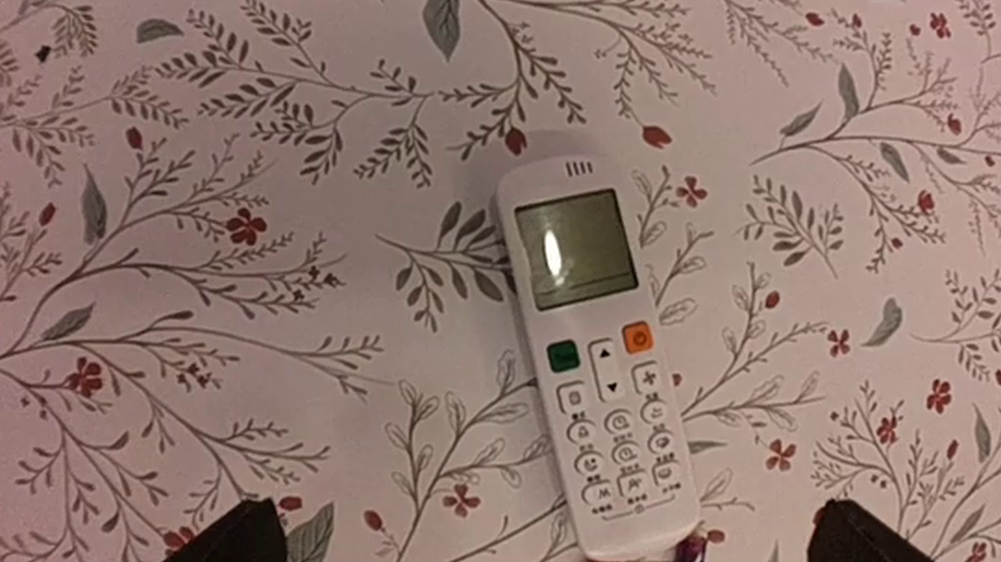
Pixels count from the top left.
Q1. Planning a pinch grasp: is the white remote control narrower than the 0.8 inches finger gap? Answer yes or no.
A1. No.

Q2. how far away is the dark battery from the camera in this shot
[inches] Roughly is fine.
A2. 8

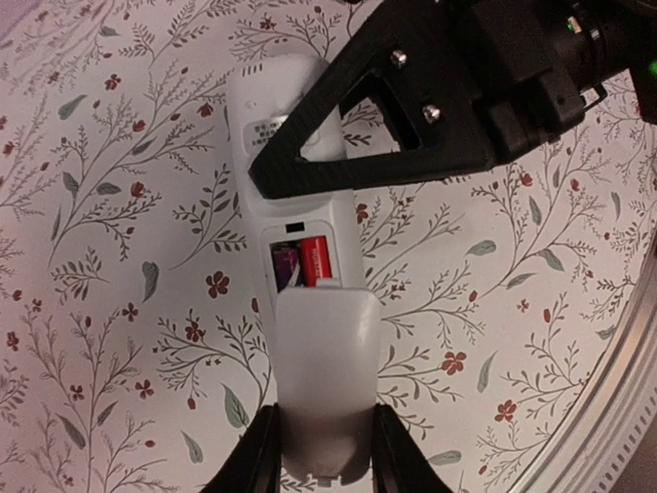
Q3. how far away is the red battery near 315,262 from the camera in this shot
[inches] Roughly is fine.
A3. 5

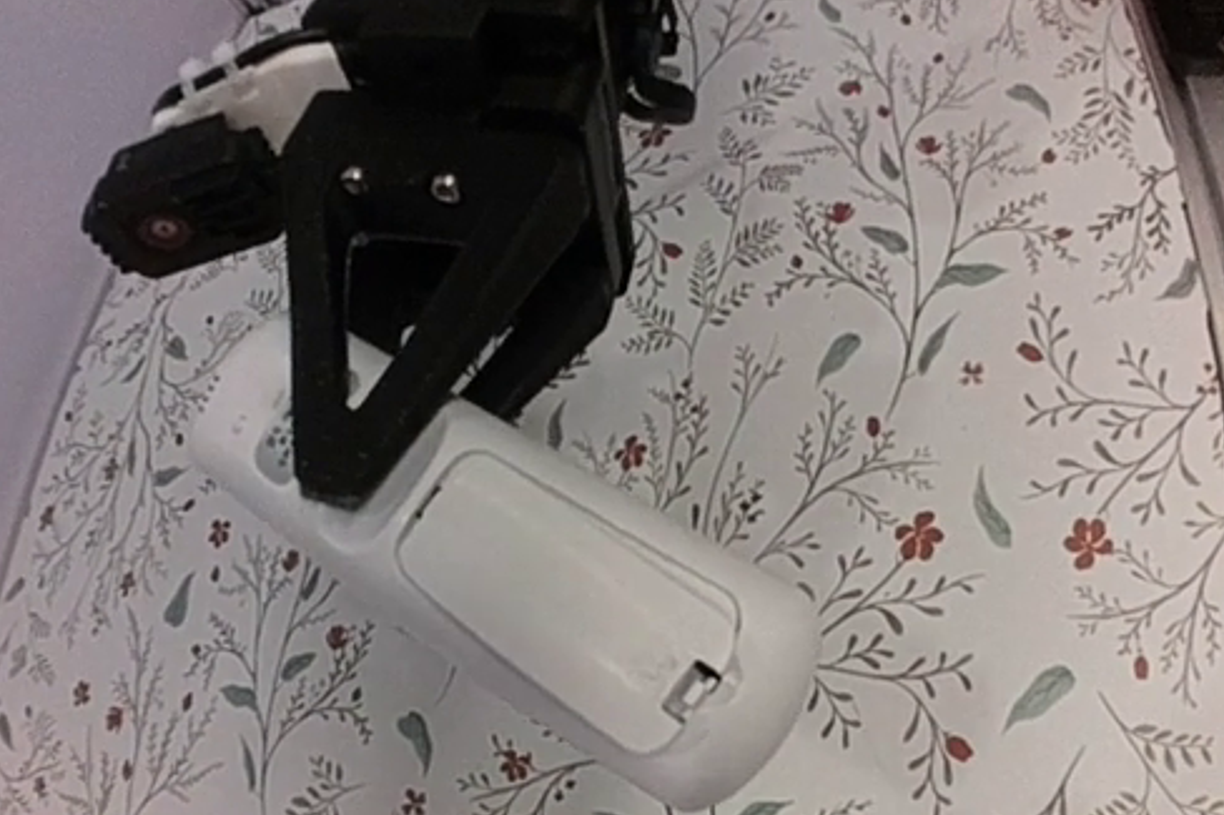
Q4. how far away is the white remote control from the camera in this shot
[inches] Roughly is fine.
A4. 5

